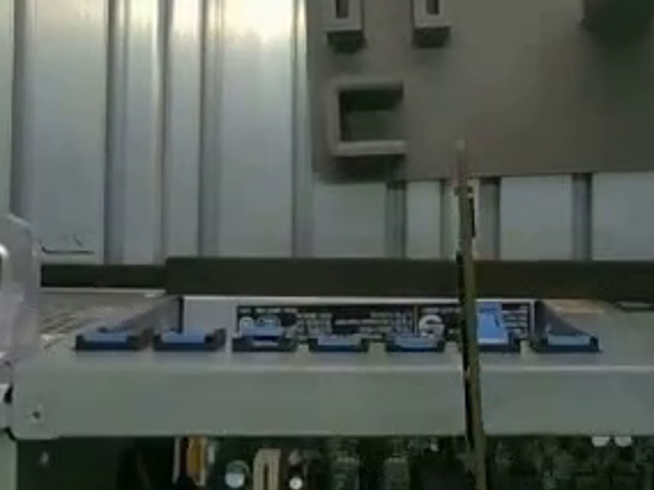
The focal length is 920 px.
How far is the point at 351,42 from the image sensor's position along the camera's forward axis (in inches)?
14.88

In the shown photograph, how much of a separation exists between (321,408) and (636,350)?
8.7 cm

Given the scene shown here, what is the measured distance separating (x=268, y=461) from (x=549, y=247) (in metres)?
0.143

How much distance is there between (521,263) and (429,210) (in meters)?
0.045

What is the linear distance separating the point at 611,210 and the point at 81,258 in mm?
225

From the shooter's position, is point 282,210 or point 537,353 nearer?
point 537,353

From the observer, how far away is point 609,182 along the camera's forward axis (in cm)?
38.0

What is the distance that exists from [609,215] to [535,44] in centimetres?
7.9

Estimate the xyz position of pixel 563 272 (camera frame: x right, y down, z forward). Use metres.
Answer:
(0.097, 0.011, 0.368)

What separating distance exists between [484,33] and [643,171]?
0.090 metres

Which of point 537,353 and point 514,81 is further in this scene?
point 514,81

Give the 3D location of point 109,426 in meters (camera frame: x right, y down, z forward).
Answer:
(-0.051, 0.042, 0.226)

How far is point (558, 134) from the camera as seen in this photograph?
37.6cm

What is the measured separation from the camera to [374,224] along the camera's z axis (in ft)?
1.273

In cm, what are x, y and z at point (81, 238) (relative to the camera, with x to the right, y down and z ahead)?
(-10.2, -0.4, 39.7)

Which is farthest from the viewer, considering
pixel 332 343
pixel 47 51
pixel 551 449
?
pixel 47 51

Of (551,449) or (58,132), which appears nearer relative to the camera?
(551,449)

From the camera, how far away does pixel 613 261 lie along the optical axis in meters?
0.381

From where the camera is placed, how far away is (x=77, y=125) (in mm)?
395

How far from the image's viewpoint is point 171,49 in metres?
0.391

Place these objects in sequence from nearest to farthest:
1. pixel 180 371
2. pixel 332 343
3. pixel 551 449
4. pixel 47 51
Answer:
pixel 180 371, pixel 332 343, pixel 551 449, pixel 47 51

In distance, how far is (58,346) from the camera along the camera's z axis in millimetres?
253

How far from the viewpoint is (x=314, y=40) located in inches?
15.06
